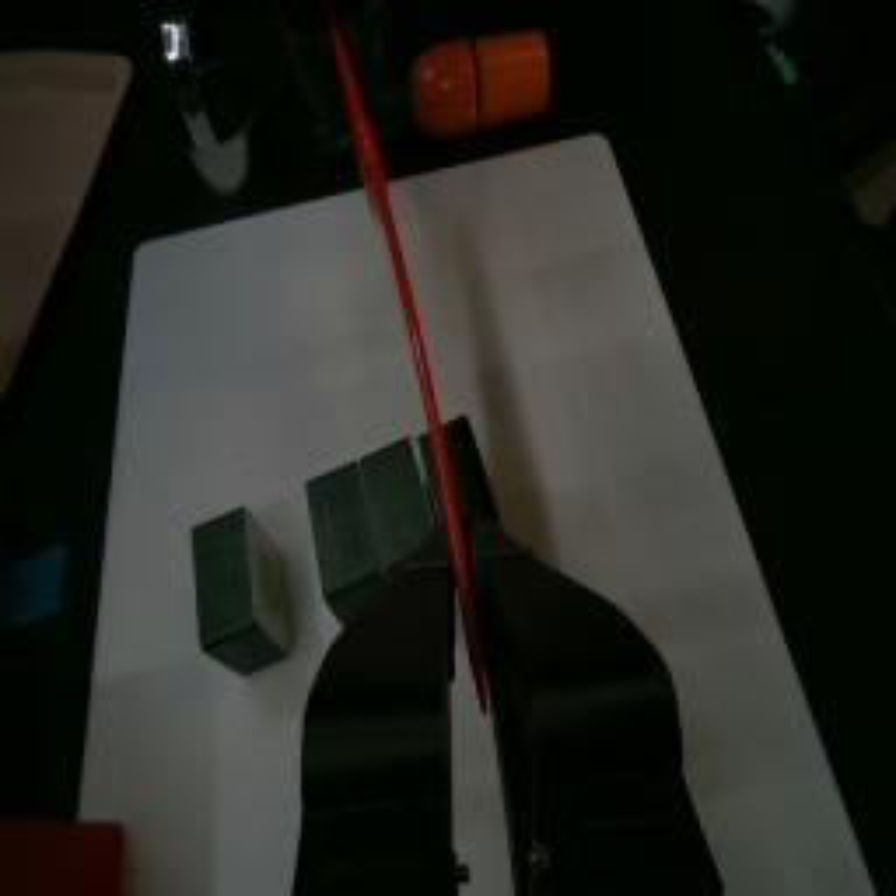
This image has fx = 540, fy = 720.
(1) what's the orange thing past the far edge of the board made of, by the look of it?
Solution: Looks like smooth plastic
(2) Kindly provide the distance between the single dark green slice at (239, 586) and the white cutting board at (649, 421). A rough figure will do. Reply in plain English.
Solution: Estimated: 0.15 metres.
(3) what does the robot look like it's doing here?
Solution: It seems to be using a thin red tool to separate or move dark green blocks on a white board.
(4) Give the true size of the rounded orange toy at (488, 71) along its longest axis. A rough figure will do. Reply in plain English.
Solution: close to 0.06 metres
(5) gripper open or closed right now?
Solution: Mostly closed, on a thin red object
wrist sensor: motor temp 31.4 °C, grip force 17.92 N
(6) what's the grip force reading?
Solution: 17.92 N
